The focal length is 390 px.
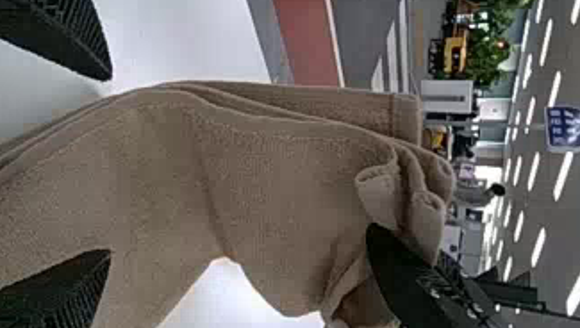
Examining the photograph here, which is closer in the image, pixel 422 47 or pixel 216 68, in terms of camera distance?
pixel 216 68

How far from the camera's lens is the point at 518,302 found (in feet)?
15.128

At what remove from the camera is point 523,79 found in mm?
9768

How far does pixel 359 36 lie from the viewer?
3973 millimetres

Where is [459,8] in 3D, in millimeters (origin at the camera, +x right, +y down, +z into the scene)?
(4256, -3950, 10081)

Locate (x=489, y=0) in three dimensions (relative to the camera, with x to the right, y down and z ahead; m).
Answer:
(5.021, -4.130, 10.128)

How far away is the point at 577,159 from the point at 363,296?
699.0 centimetres

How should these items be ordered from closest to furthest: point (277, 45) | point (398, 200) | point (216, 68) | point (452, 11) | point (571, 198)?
point (398, 200), point (216, 68), point (277, 45), point (571, 198), point (452, 11)

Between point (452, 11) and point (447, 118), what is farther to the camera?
point (452, 11)

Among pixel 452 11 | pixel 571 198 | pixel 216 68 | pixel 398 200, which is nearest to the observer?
pixel 398 200

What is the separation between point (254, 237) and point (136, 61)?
16.0 cm

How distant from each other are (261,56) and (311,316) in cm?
47.5

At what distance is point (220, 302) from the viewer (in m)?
0.426

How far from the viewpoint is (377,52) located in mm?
4731

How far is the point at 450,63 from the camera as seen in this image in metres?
8.400

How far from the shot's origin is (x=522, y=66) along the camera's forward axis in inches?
384.21

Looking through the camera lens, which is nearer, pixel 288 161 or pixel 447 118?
pixel 288 161

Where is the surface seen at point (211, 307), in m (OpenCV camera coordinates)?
(-0.086, 0.156, 0.412)

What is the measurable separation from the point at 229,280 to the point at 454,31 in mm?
10764

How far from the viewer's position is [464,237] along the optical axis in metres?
8.501

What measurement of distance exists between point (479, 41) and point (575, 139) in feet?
25.955

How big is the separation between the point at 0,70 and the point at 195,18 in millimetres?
174

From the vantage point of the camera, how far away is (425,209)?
8.91 inches
